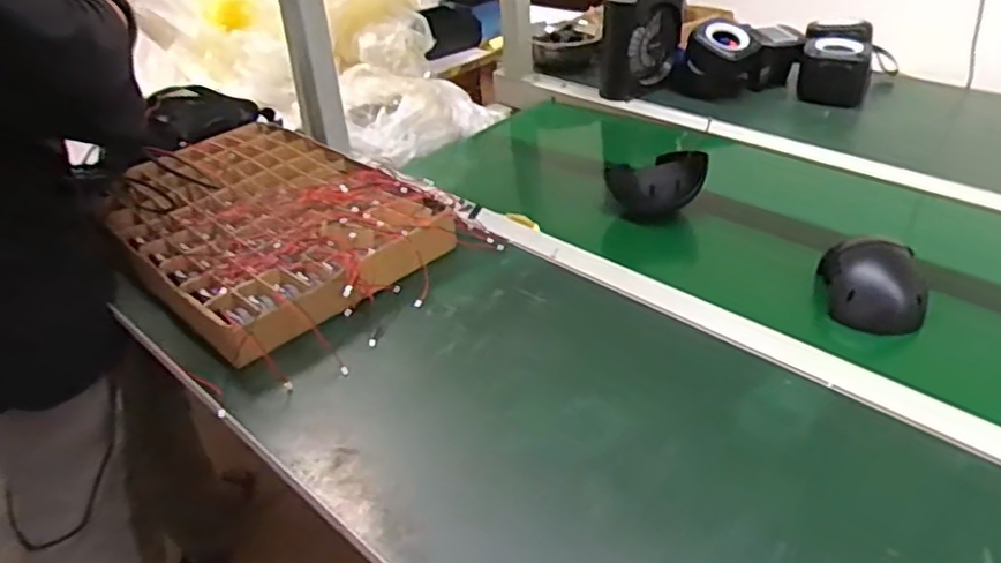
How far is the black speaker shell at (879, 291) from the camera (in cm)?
77.5
